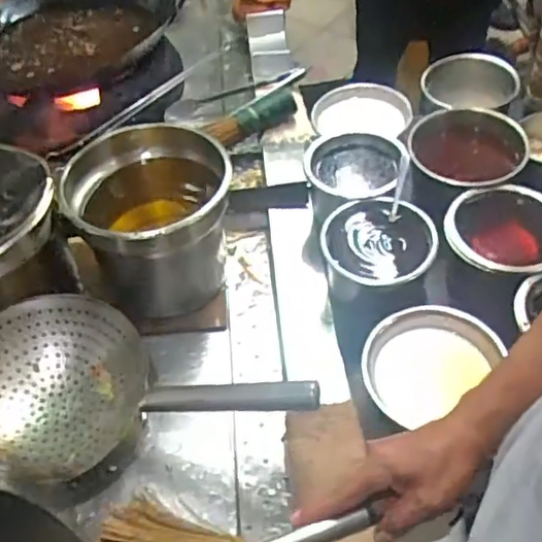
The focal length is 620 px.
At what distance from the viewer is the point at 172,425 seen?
0.83 meters

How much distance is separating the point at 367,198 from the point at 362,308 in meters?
0.16

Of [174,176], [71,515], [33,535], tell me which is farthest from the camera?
[174,176]

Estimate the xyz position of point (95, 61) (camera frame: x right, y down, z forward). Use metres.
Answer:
(-0.334, -0.400, 1.164)

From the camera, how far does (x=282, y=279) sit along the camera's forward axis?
1058 mm

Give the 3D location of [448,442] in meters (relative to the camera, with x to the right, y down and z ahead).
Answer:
(0.148, 0.142, 0.530)

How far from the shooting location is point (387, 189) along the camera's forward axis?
91.1 cm

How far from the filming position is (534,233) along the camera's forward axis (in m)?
0.82

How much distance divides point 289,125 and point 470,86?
0.34 meters

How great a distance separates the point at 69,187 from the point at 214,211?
0.26 meters

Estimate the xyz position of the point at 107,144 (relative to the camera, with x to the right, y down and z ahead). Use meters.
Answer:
(-0.236, -0.183, 0.894)

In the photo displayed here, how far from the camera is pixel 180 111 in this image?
1244 mm

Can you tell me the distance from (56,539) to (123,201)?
1.824 feet

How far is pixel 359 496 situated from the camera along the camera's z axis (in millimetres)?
537

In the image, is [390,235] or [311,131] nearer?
[390,235]

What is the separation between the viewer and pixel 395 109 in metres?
1.10

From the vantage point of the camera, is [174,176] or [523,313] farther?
[174,176]

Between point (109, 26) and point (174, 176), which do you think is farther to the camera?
point (109, 26)

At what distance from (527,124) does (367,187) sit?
1.010 ft

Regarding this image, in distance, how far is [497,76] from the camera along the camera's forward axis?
112.2cm

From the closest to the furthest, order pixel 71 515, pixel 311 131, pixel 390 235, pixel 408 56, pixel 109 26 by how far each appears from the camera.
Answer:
pixel 71 515
pixel 390 235
pixel 311 131
pixel 109 26
pixel 408 56

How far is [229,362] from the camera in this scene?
35.89 inches

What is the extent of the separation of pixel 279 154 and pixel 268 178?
0.06m
